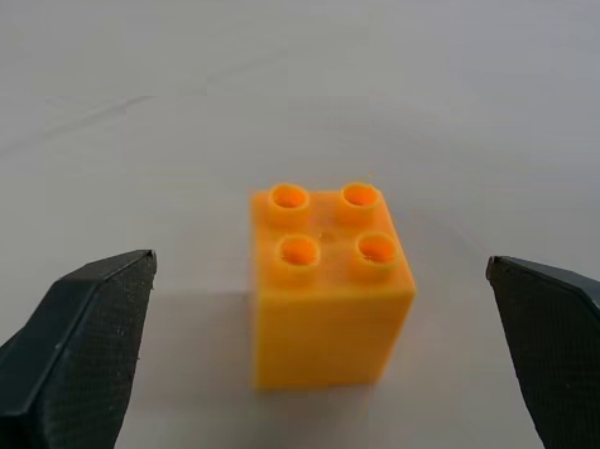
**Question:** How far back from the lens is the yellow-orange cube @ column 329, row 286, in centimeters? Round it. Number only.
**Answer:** 10

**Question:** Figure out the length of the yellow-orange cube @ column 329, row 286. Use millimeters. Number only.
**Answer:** 48

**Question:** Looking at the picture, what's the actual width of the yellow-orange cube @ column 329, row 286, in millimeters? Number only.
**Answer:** 33

